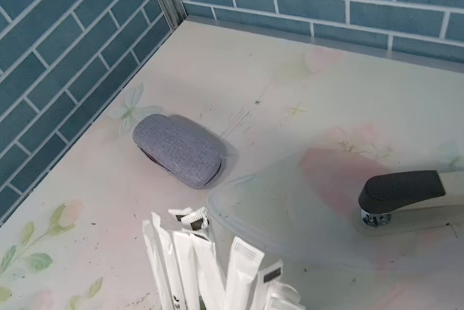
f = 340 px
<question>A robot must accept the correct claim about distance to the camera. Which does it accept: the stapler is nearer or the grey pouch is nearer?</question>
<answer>the stapler is nearer</answer>
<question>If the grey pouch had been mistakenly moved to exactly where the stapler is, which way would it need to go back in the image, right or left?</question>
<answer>left</answer>
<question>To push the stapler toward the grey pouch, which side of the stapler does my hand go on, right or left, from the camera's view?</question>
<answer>right</answer>
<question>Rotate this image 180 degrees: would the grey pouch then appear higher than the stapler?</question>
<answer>no</answer>
